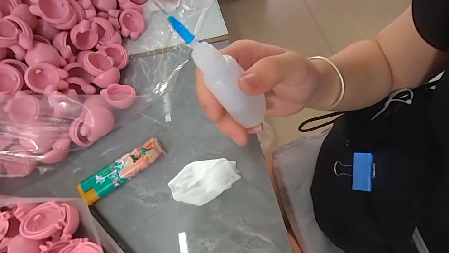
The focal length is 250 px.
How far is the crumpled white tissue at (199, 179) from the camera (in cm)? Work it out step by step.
Opposite edges: (175, 200), (234, 161)
Actual size ~ 6.3 cm
Size in pixels = sqrt((234 - 175)**2 + (200 - 161)**2) = 71 px
Depth = focal length * actual size / size in pixels = 250 * 6.3 / 71 = 22.2 cm
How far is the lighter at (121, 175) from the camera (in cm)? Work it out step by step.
Opposite edges: (80, 196), (161, 146)
Actual size ~ 8.7 cm
Size in pixels = sqrt((161 - 80)**2 + (196 - 146)**2) = 95 px
Depth = focal length * actual size / size in pixels = 250 * 8.7 / 95 = 22.9 cm
